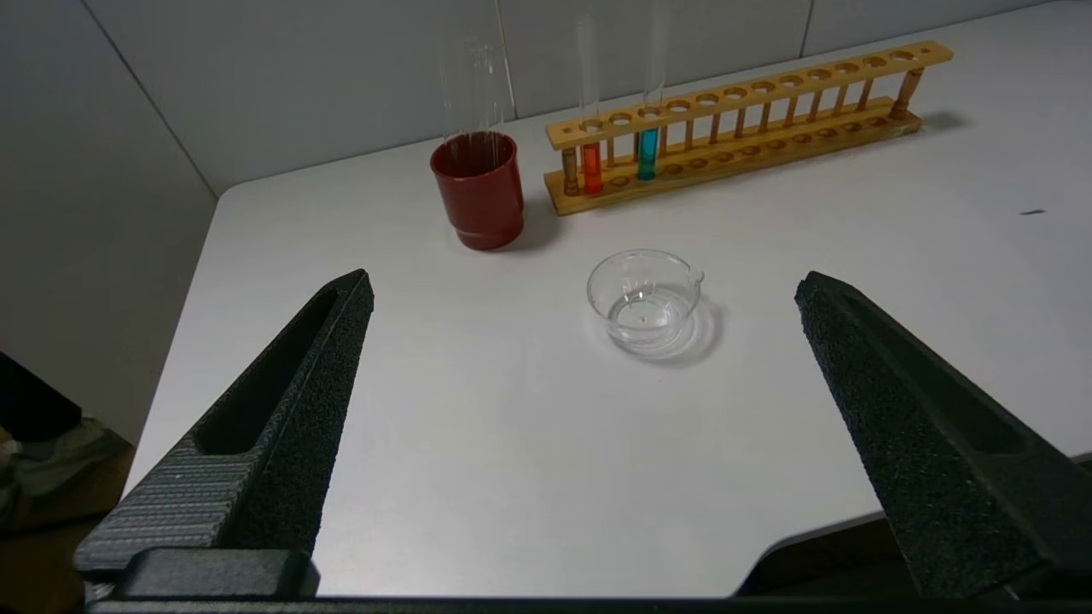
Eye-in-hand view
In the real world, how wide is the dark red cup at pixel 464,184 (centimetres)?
It measures about 7.3 cm.
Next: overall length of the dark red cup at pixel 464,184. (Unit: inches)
Looks like 4.4 in.
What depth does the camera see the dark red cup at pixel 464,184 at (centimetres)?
Looks like 48.3 cm.
